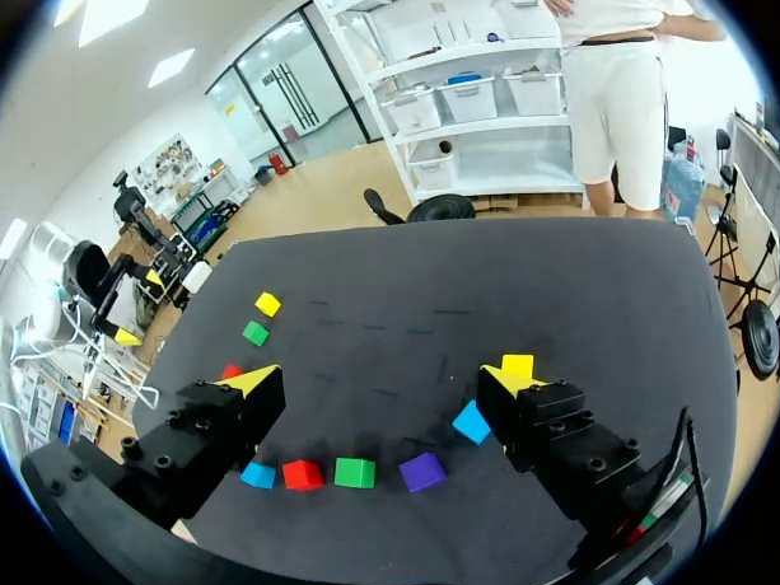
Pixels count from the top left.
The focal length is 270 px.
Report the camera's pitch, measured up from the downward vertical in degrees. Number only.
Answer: 45
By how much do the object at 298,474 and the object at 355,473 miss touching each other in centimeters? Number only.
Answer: 3
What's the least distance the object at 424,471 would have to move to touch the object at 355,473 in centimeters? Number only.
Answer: 3
